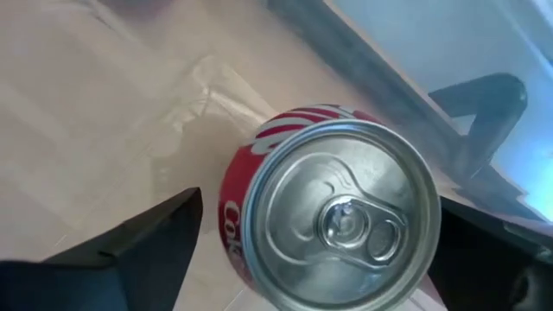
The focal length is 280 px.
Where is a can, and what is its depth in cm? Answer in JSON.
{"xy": [331, 214], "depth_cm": 7.1}
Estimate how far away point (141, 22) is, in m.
0.179
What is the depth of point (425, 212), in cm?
7.5
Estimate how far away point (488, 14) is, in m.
0.212
